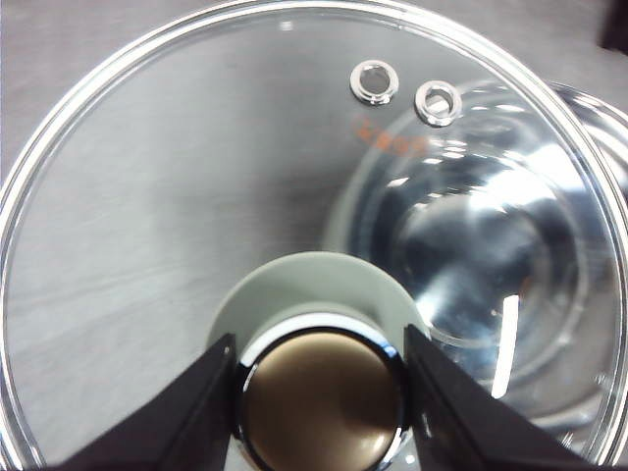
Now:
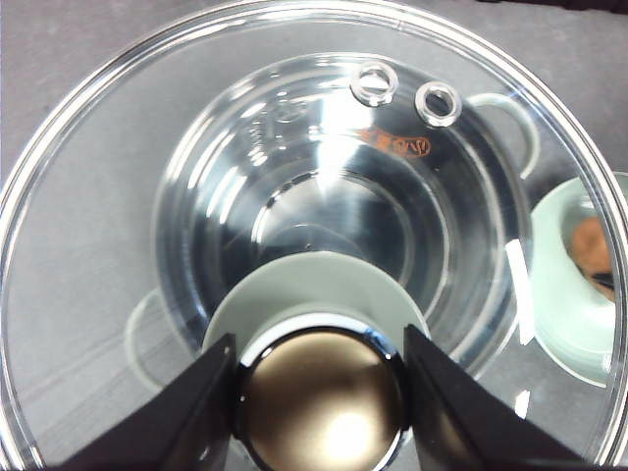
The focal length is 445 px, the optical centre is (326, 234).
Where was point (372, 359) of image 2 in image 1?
moved
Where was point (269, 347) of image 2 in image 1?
moved
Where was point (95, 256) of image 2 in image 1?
[234, 207]
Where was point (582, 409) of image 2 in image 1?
out of view
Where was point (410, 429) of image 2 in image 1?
on the gripper
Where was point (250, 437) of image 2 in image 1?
on the gripper
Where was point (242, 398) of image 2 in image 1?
on the gripper
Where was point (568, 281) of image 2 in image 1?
out of view
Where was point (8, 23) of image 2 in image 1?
out of view
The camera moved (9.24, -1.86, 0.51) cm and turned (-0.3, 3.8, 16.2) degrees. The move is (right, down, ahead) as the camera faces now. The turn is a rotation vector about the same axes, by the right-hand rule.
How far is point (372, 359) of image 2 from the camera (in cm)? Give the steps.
Match in image 1: it moved, so can't triangulate
Depth by eye ≈ 8.6 cm
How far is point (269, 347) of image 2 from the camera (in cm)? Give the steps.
Match in image 1: it moved, so can't triangulate
Depth by eye ≈ 8.7 cm
